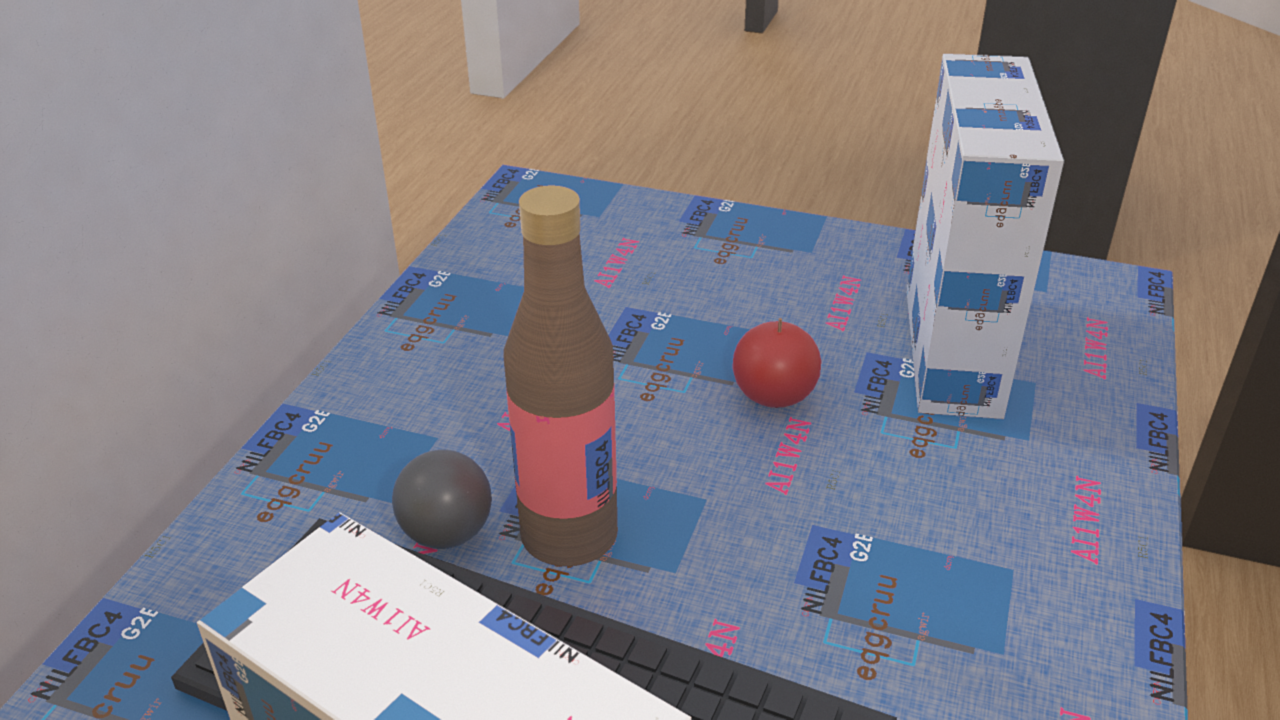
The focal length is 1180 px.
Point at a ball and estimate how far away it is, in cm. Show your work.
Position in the image: (441, 499)
Edge pixels: (392, 499), (491, 499)
Apparent size = 491 - 392 = 99 px
Actual size ≈ 5.7 cm
Distance = focal length × actual size / apparent size = 1180 × 5.7 / 99 = 67.9 cm
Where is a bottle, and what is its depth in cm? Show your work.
Position in the image: (560, 392)
Edge pixels: (506, 379), (613, 372)
Apparent size = √((613 - 506)² + (379 - 372)²) = 107 px
Actual size ≈ 5.8 cm
Distance = focal length × actual size / apparent size = 1180 × 5.8 / 107 = 64.0 cm
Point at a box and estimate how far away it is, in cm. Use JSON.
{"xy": [979, 233], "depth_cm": 72.5}
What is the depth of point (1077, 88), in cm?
241.0
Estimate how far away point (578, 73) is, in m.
3.549
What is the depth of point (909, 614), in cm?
67.1
